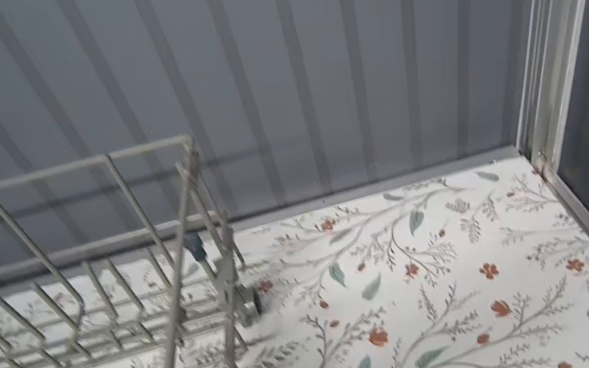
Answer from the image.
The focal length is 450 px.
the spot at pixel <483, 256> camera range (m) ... 0.394
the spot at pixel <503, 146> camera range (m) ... 0.528
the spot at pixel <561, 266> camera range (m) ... 0.361
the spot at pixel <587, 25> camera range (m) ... 0.402
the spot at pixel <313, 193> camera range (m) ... 0.543
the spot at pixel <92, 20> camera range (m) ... 0.425
